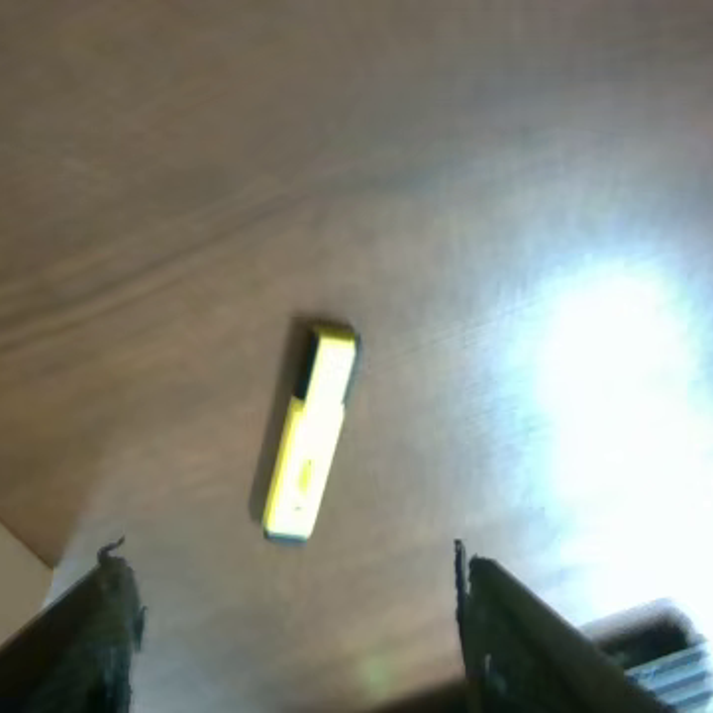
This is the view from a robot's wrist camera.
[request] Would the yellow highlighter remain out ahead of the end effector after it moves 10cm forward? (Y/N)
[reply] Y
